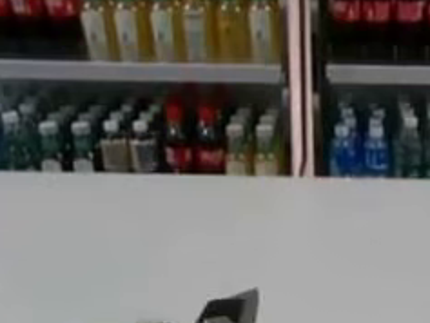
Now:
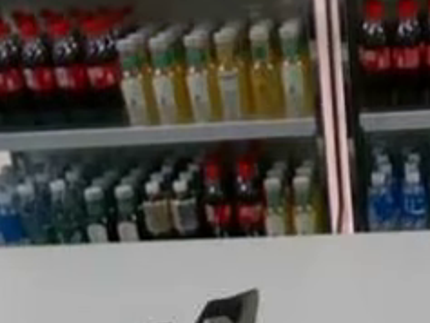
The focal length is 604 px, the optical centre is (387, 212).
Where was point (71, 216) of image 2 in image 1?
[24, 150]
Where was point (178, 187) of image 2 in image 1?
[138, 127]
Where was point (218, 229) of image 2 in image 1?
[177, 171]
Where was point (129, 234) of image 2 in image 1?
[85, 172]
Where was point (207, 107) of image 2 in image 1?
[171, 47]
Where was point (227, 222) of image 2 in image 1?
[187, 165]
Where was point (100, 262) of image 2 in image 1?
[51, 190]
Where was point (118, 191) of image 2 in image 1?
[75, 127]
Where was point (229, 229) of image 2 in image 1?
[188, 173]
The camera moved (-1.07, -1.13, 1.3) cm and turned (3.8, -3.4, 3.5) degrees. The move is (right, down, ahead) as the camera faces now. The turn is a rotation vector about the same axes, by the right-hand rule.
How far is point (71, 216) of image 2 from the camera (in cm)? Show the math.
Same point in image 1: (24, 150)
Lens distortion: small
Corrected for the turn = (24, 150) rotated by (-3.8, 3.4, -3.5) degrees = (70, 212)
Parallax in y = 212 - 216 = -4 px, too small to triangulate
Depth by eye ≈ 144.8 cm
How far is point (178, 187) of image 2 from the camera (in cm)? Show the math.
Same point in image 1: (138, 127)
Lens distortion: small
Corrected for the turn = (138, 127) rotated by (-3.8, 3.4, -3.5) degrees = (177, 183)
Parallax in y = 183 - 187 = -4 px, too small to triangulate
Depth by eye ≈ 143.1 cm
